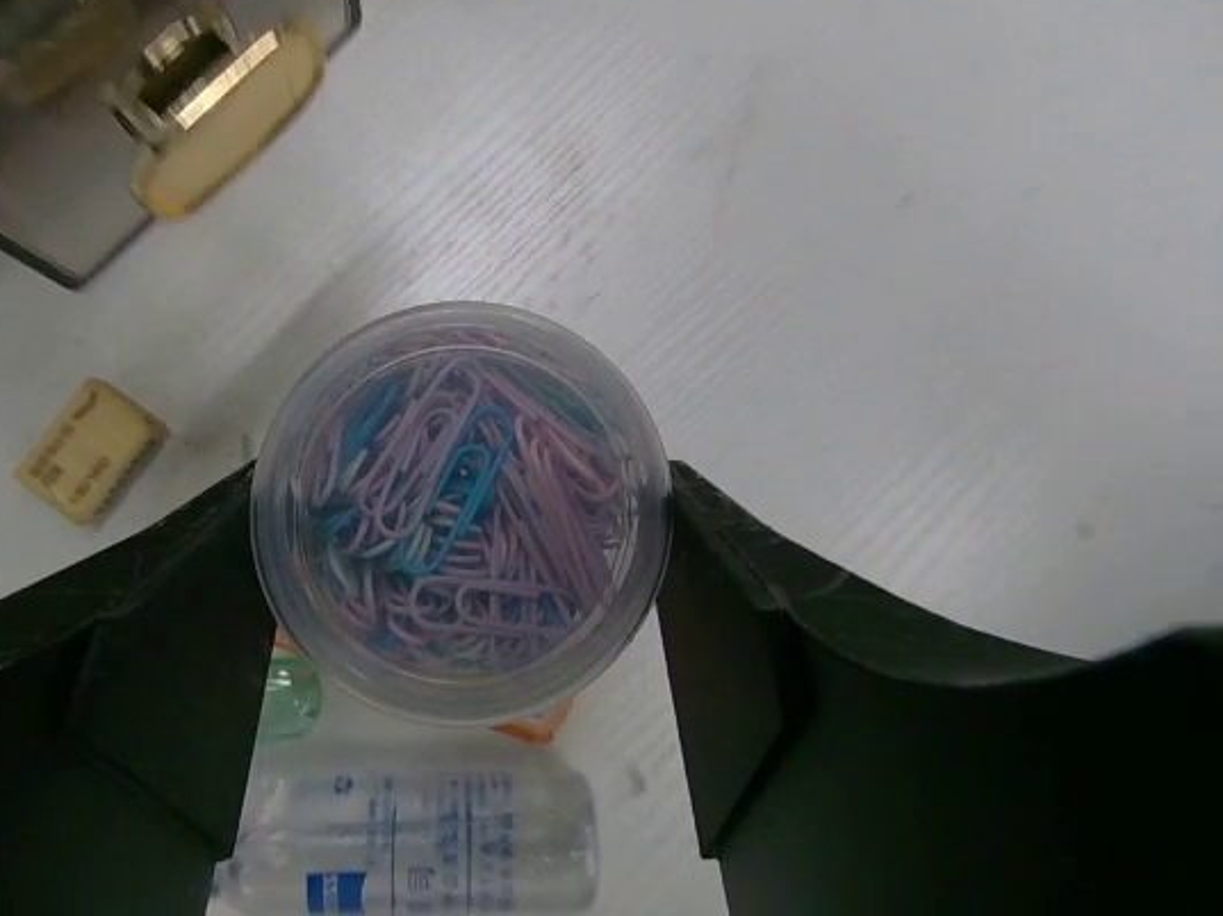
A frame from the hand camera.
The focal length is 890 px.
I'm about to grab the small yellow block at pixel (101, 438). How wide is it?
Approximately 3.3 centimetres.
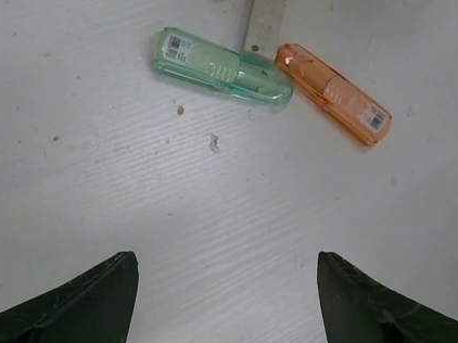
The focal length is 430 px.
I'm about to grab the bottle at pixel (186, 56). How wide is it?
Approximately 2.5 centimetres.
